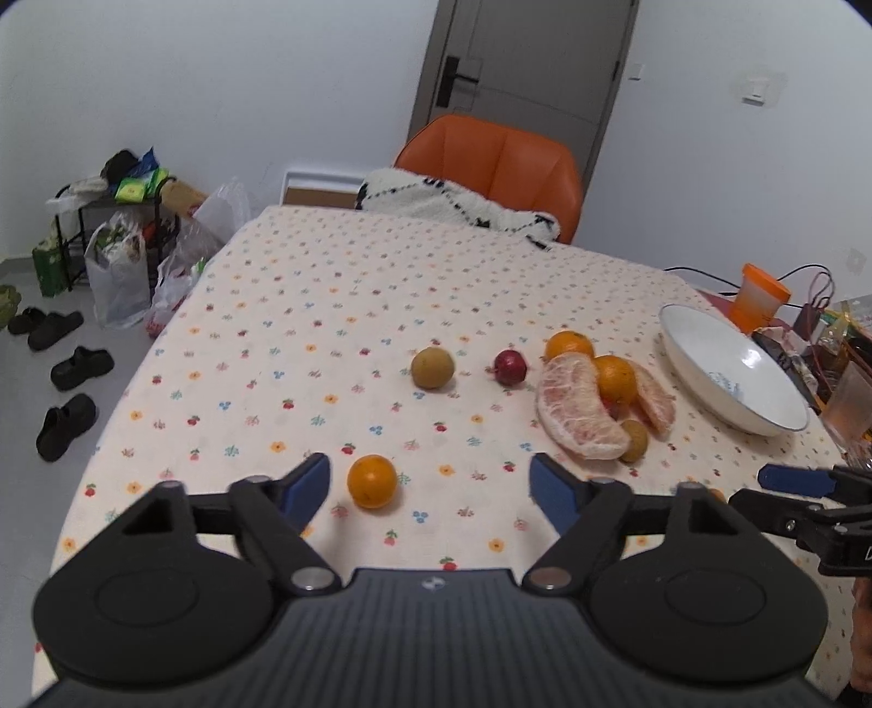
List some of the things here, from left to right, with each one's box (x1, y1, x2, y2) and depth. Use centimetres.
- white plastic bag: [85, 212, 150, 328], 117.4 cm
- white plastic bag: [145, 258, 204, 338], 126.6 cm
- white plastic bag: [164, 178, 264, 273], 132.9 cm
- small orange fruit: [347, 455, 398, 509], 17.5 cm
- orange leather chair: [395, 114, 583, 243], 94.7 cm
- brown round fruit: [411, 347, 455, 389], 25.2 cm
- peeled pomelo segment: [536, 352, 631, 460], 24.3 cm
- small orange fruit: [544, 330, 595, 361], 29.2 cm
- small orange fruit: [594, 355, 638, 404], 25.7 cm
- brown round fruit: [620, 419, 649, 463], 23.4 cm
- peeled pomelo segment: [629, 361, 676, 434], 26.0 cm
- white bowl: [659, 304, 808, 436], 37.0 cm
- orange plastic cup: [728, 263, 791, 334], 49.1 cm

